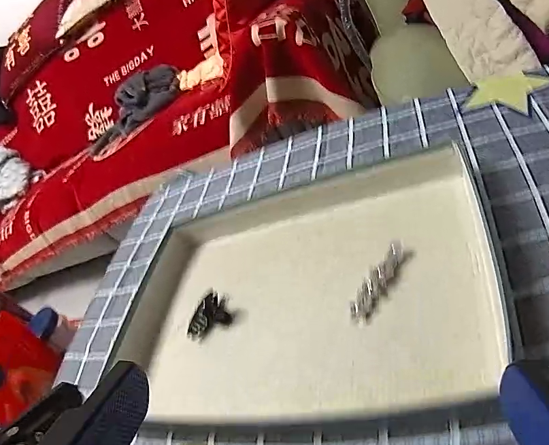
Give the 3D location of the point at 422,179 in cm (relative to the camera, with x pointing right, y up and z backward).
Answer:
(12.1, 3.7, -33.0)

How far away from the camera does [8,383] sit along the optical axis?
528 mm

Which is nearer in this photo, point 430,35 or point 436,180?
point 436,180

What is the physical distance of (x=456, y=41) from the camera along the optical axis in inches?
23.66

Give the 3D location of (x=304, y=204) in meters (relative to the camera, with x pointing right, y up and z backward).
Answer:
(0.027, 0.016, -0.374)

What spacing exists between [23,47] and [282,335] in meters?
2.15

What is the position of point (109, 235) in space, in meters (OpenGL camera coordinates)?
(-0.638, -0.043, -1.525)

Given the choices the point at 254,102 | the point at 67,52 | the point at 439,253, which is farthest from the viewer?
the point at 67,52

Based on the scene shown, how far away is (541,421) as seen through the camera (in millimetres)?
71

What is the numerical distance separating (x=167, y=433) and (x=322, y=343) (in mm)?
134

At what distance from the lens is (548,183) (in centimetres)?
26.7

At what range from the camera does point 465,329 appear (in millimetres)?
222

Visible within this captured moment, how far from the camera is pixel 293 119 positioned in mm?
980

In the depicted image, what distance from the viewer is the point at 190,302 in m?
0.37

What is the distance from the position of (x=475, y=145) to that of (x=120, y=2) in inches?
68.45

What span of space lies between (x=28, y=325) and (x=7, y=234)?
1348 mm

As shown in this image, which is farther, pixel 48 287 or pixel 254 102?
pixel 48 287

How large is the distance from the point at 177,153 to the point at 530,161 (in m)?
1.03

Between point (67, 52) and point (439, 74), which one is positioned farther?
point (67, 52)

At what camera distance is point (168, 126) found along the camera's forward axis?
122.3cm

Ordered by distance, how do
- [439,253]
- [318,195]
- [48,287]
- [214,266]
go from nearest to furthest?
[439,253] < [318,195] < [214,266] < [48,287]

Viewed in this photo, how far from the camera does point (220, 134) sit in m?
1.11

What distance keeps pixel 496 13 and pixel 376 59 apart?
0.953 ft
